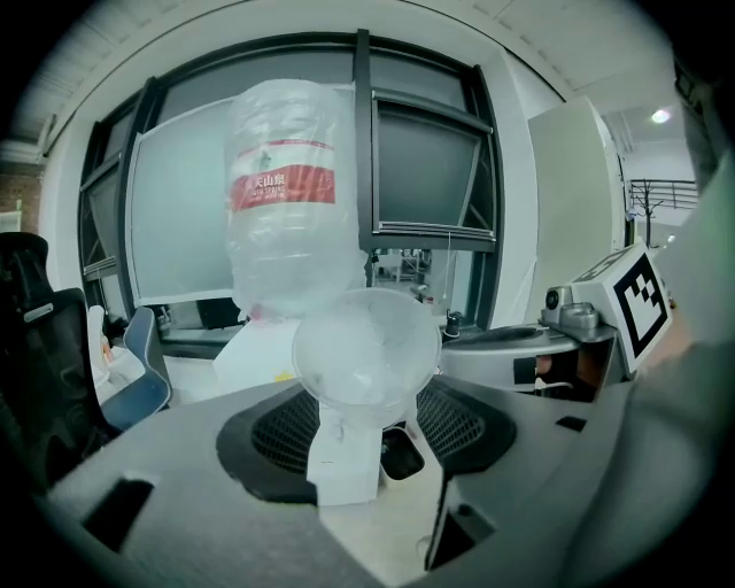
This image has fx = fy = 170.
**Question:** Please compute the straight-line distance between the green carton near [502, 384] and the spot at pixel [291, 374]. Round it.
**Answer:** I don't see the green carton anywhere in the frame.

**Question:** Can you see a bottle?
**Answer:** Yes.

**Question:** How far away does the spot at pixel [380, 224] sit from the point where this was shot? Round it.
**Answer:** Roughly 82 cm.

**Question:** distance camera the spot at pixel [446, 196]
Round it.
**Answer:** Roughly 106 cm.

